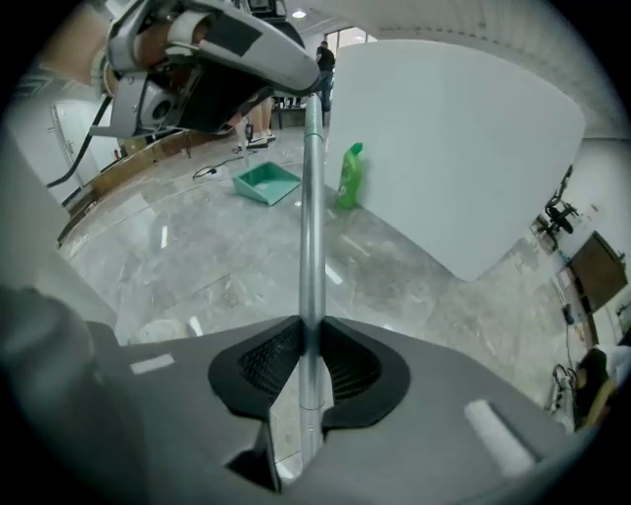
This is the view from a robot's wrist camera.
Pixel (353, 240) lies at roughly 45 cm from the camera.
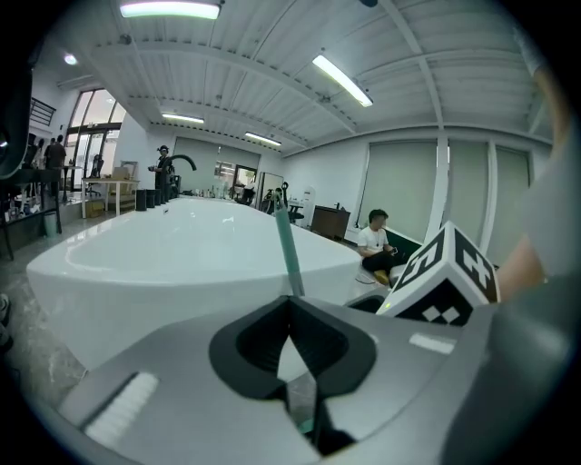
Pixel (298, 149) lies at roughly 441 cm from the camera.
